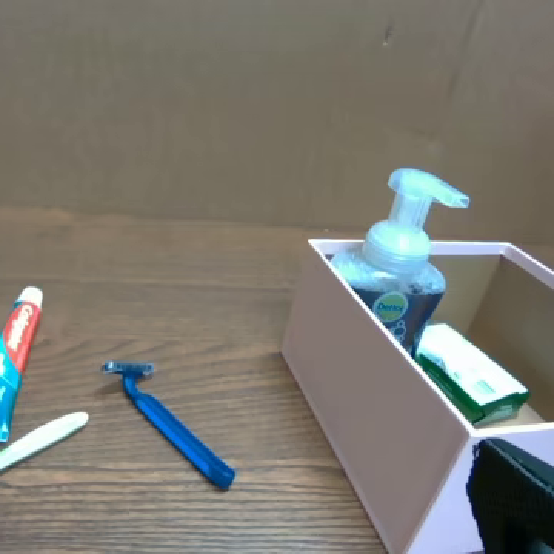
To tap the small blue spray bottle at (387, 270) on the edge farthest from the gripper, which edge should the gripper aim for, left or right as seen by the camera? right
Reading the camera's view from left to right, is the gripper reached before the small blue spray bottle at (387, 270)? yes
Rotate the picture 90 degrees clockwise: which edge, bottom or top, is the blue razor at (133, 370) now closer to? top
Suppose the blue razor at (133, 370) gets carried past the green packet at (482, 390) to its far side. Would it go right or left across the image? right
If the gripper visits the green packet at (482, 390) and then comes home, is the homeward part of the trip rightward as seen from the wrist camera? no
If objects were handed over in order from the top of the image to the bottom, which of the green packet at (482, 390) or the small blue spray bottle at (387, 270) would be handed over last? the green packet
